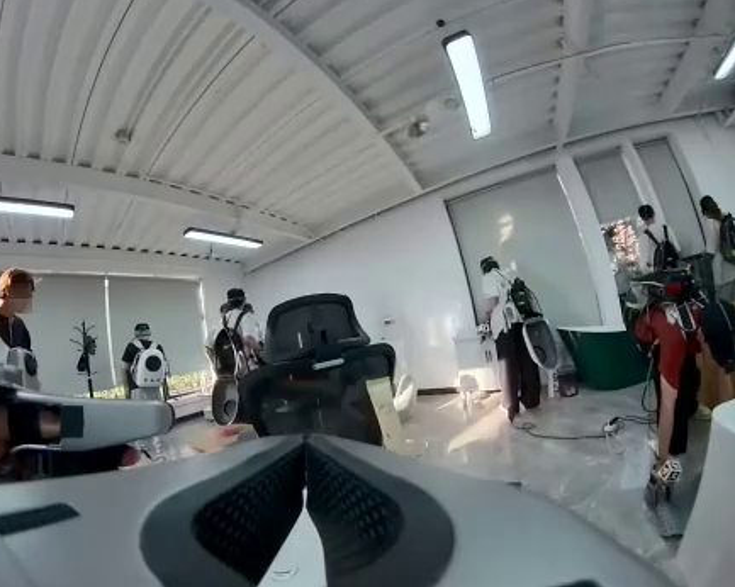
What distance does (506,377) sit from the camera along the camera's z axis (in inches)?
92.27

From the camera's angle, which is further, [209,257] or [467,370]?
[209,257]

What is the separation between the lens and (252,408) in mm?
641

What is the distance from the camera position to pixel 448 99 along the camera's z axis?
1.851 metres

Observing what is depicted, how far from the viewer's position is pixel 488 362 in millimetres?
2787

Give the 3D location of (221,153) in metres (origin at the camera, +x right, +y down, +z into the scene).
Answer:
(-1.312, -1.365, 2.011)

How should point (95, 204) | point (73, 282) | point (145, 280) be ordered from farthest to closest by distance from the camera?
point (145, 280)
point (73, 282)
point (95, 204)

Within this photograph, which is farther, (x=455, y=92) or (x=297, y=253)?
(x=297, y=253)

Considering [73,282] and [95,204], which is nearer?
[95,204]

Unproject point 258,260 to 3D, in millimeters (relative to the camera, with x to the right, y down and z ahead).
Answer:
(-2054, -663, 4582)

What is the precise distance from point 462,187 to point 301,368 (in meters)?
3.568

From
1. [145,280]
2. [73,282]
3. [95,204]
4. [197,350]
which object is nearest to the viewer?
[95,204]

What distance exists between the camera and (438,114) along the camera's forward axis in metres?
1.954

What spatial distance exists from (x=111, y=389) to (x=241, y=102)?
13.620 feet

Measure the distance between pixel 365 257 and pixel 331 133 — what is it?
199.7cm

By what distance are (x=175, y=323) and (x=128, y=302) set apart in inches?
34.54

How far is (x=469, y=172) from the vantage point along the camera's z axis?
3247mm

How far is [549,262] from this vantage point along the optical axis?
9.930 ft

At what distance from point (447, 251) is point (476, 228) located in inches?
19.98

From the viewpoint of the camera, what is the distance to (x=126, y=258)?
294.2 centimetres

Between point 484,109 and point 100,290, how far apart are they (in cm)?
526.7

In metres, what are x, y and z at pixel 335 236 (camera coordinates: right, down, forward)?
(-0.519, -0.954, 4.212)

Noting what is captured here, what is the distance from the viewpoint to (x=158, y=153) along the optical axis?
166.4 cm
